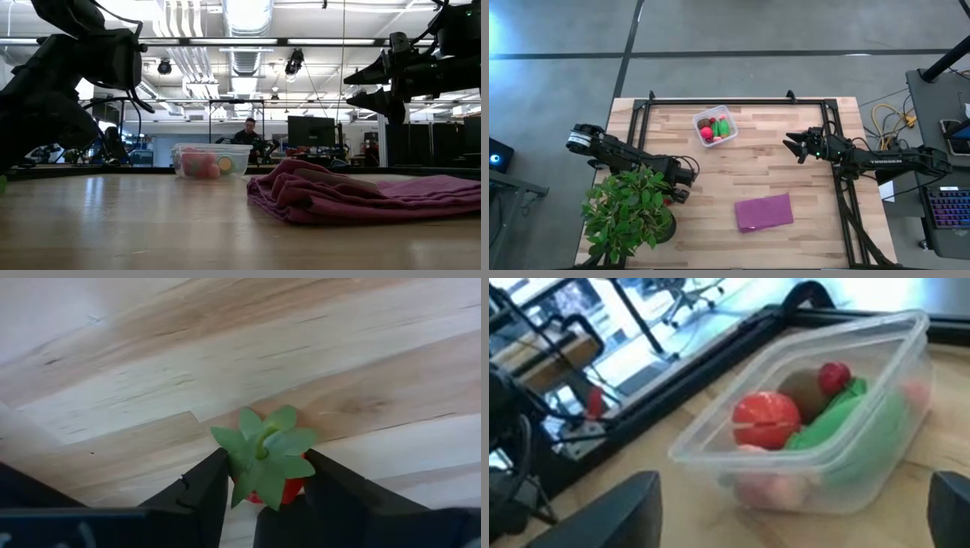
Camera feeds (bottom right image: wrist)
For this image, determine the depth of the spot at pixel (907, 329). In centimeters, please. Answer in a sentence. Seen from the camera, the spot at pixel (907, 329) lies at a depth of 42.2cm.
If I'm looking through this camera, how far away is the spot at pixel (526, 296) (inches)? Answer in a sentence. The camera is separated from the spot at pixel (526, 296) by 153.0in.
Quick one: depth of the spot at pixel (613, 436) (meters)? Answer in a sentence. The spot at pixel (613, 436) is at a depth of 0.725m.
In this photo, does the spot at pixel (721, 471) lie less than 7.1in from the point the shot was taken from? No
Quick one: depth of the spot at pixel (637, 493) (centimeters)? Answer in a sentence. The spot at pixel (637, 493) is at a depth of 9.4cm.
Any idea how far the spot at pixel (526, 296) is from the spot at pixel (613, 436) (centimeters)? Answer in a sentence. As the crow flies, the spot at pixel (526, 296) to the spot at pixel (613, 436) is 348.4cm.
